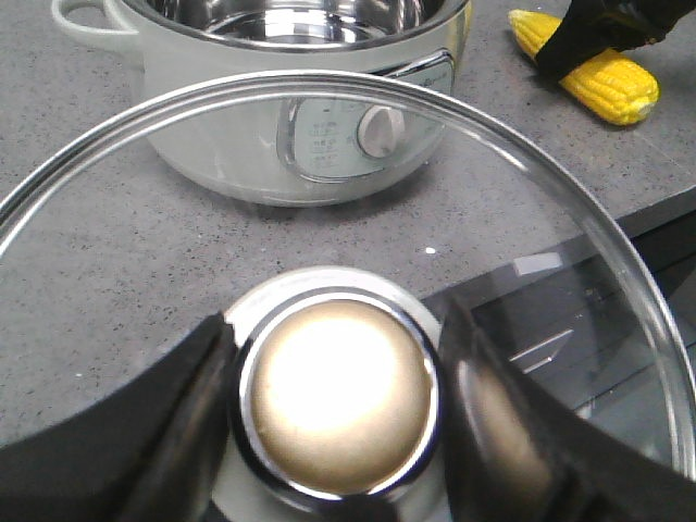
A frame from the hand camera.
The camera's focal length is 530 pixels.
Going left to right through the image, is the round metal knob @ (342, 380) the first of the round metal knob and the pot side handle you would count? Return JSON.
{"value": "no"}
If I'm facing the camera, should I look to my left or right of the round metal knob to find the pot side handle? Return JSON.
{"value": "right"}
Sorting detections by x descending, would the corn come after or before an object sitting exactly at the image centre? Return JSON.
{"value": "before"}
Scanning this photo from top to bottom, which do you reach first, the pot side handle or the round metal knob? Return JSON.
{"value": "the pot side handle"}
Is the corn lost if only the left half of the frame is kept? Return JSON.
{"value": "yes"}
If a waterline drawn on the image rose steadily from its bottom edge, which of the round metal knob or the pot side handle would it reach last? Return JSON.
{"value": "the pot side handle"}
